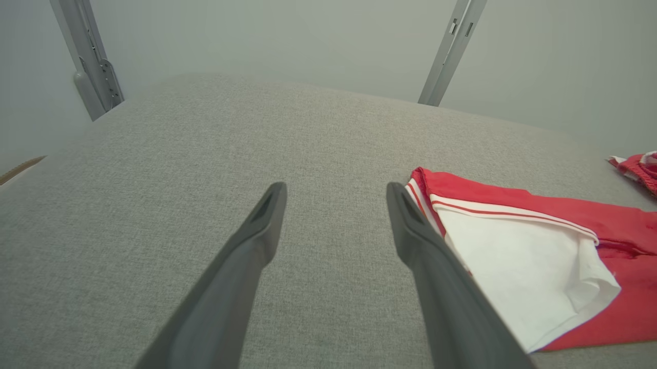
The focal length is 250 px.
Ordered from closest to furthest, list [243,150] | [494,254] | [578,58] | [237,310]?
[237,310]
[494,254]
[243,150]
[578,58]

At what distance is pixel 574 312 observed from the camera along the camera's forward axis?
0.622 feet

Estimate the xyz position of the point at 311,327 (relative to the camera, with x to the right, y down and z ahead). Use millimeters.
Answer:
(-11, 104, 170)

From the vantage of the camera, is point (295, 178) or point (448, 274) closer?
point (448, 274)

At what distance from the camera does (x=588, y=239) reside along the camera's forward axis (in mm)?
228

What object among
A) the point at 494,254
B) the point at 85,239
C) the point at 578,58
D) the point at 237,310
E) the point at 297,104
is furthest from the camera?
the point at 578,58

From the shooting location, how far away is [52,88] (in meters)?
0.54

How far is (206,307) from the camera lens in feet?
0.20

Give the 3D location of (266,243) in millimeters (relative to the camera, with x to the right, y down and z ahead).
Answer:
(-21, 23, 85)

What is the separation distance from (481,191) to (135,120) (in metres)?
0.42

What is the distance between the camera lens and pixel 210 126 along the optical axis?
305 millimetres

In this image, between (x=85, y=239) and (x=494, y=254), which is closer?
(x=85, y=239)

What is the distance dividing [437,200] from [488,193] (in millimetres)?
76

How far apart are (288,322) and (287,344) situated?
0.50 inches

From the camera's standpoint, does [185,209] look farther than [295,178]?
No

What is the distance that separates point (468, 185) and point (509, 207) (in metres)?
0.04

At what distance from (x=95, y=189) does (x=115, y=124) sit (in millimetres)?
125

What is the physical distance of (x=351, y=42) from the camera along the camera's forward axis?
0.69 meters

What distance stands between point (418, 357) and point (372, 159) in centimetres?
19.6

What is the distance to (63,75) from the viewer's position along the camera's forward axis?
568 mm

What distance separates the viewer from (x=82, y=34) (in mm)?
624

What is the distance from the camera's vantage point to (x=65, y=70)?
0.57m

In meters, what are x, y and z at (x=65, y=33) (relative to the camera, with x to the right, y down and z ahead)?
(-0.632, -0.347, 0.560)
